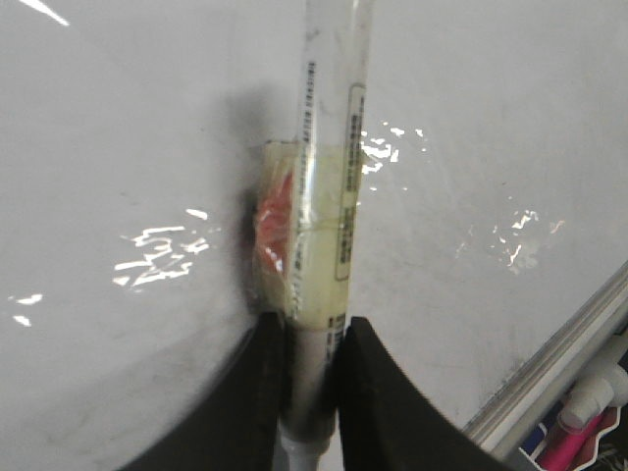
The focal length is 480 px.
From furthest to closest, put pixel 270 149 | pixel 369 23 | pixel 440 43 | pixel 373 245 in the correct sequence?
pixel 440 43
pixel 373 245
pixel 270 149
pixel 369 23

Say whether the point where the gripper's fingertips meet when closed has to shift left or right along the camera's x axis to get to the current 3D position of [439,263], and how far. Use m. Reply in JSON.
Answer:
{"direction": "right", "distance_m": 0.044}

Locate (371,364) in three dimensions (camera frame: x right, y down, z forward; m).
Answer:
(0.011, 0.028, 0.090)

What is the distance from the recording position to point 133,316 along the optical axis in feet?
0.361

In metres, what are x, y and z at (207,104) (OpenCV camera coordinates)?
(-0.027, -0.028, 0.124)

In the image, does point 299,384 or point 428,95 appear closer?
point 299,384

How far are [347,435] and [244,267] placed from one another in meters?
0.049

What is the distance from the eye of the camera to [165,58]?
119 millimetres

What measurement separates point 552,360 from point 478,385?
0.145 ft

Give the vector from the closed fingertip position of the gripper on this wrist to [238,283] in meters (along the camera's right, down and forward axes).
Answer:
(-0.019, -0.016, 0.008)

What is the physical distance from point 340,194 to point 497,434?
0.128m

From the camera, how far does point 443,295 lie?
171mm

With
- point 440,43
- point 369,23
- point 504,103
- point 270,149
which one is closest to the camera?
point 369,23

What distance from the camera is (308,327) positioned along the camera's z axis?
9.9 centimetres

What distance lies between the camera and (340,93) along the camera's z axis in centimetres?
9.1

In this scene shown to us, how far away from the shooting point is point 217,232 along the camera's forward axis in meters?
0.122

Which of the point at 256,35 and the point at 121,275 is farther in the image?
the point at 256,35

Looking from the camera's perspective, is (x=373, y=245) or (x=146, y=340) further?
(x=373, y=245)

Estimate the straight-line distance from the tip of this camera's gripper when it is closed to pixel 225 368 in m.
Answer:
0.023

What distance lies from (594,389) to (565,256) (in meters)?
0.187

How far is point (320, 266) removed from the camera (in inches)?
3.79

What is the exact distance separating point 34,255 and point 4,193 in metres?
0.014

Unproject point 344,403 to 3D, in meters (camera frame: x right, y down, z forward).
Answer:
(0.006, 0.038, 0.097)

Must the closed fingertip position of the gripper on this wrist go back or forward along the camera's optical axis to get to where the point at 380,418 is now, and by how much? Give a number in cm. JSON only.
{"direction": "back", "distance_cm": 4.3}

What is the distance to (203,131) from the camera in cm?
12.3

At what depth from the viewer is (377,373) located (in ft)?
0.287

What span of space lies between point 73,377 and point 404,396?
69 mm
